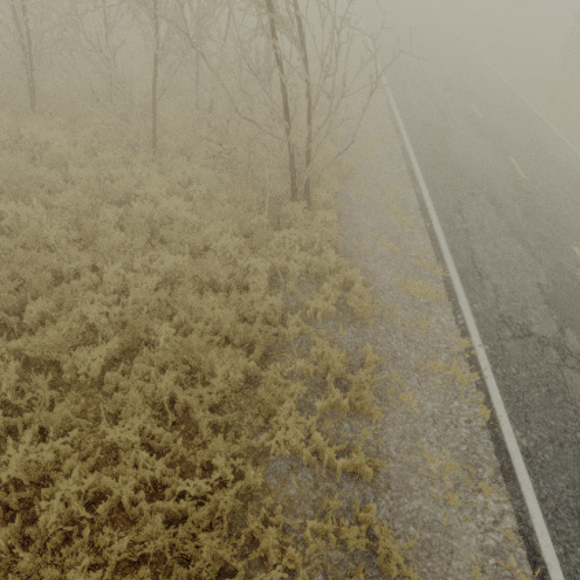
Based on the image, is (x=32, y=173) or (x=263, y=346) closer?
(x=263, y=346)

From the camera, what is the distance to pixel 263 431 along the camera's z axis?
6.39 meters

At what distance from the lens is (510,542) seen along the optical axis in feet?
18.8

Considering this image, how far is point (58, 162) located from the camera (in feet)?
33.0

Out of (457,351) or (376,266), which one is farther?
(376,266)

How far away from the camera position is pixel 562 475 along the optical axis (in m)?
6.37

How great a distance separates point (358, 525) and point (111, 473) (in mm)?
3174

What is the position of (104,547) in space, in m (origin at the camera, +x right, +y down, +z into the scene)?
(-2.11, 2.94, 5.15)

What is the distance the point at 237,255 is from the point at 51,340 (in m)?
3.43

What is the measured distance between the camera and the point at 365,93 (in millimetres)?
17315

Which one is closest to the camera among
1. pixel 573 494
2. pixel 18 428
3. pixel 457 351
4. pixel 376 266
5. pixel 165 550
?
pixel 165 550

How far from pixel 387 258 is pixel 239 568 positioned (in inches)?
265

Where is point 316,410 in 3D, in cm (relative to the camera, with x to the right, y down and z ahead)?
(40, 181, 668)

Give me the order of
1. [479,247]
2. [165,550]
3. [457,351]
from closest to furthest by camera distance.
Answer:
[165,550], [457,351], [479,247]

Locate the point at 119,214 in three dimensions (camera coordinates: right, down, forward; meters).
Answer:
(-3.48, -1.57, 9.05)

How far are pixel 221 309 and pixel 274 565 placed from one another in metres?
3.98

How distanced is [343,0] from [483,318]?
31705 mm

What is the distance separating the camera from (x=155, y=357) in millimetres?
6733

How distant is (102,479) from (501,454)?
218 inches

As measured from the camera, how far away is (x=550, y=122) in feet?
62.9

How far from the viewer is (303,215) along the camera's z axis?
9593 millimetres

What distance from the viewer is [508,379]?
24.8ft

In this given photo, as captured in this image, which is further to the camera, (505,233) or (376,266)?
(505,233)
